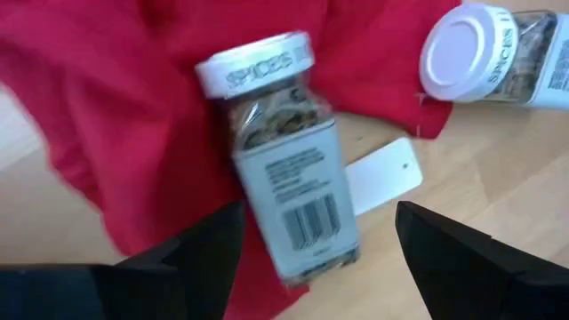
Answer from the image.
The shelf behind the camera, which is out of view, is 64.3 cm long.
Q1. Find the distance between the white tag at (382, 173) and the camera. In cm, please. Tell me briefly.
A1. Approximately 17.4 cm.

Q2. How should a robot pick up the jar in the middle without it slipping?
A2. It should close its fingers evenly on the sides of the jar's body and grip firmly but gently, since the container is smooth and may be breakable.

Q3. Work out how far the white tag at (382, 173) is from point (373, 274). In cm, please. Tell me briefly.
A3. Around 7.6 cm.

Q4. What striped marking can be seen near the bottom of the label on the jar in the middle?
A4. It has a barcode made of dark vertical bars.

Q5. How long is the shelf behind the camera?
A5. The shelf is 64.3 cm long.

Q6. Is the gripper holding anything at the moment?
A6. No, its dark fingers look open, with nothing clearly held between them.

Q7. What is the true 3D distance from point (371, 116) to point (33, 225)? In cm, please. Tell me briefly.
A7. About 17.6 cm, straight-line.

